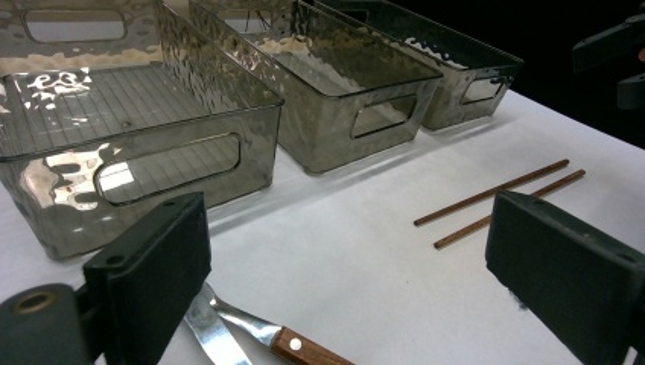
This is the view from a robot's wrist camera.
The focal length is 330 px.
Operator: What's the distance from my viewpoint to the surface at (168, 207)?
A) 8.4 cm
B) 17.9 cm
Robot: A
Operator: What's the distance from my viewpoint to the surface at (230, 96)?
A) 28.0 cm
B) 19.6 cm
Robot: A
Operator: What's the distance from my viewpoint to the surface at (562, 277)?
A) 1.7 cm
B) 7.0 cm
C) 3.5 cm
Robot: B
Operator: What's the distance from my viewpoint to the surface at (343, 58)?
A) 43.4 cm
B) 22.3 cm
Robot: A
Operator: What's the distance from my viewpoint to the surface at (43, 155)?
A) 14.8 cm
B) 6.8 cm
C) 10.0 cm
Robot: A
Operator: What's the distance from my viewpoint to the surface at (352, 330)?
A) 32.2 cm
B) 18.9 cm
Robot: B
